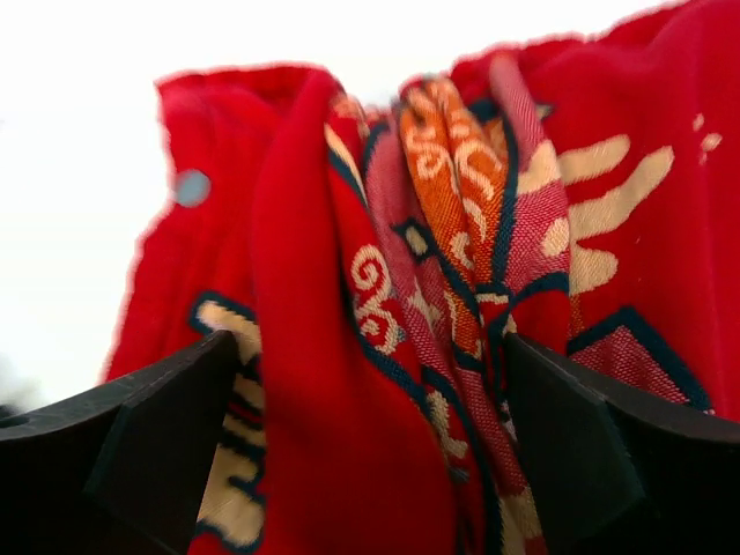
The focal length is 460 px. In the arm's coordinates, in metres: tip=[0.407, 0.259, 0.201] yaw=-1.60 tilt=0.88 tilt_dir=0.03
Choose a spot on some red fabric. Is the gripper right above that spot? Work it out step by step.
Red fabric: at (355, 482)
Going straight down, the gripper lands at: (358, 333)
Offset right in the picture ~ 0.001 m
Offset up in the picture ~ -0.039 m
Picture right, in the arm's axes = (cos(yaw), sin(yaw)) = (cos(-1.60), sin(-1.60)) = (-0.029, -1.000)
Picture up, in the arm's axes = (-sin(yaw), cos(yaw)) = (1.000, -0.029)
Move = offset right * picture right + offset up * picture up = 0.001 * (-0.029, -1.000) + (-0.039) * (1.000, -0.029) = (-0.039, 0.000) m
Goal = tip + move = (0.407, 0.259) + (-0.039, 0.000) = (0.368, 0.259) m
Length of the move = sqrt((-0.039)**2 + 0.000**2) = 0.039 m
Lined up (within 0.02 m)? 0.039 >= 0.02, so no
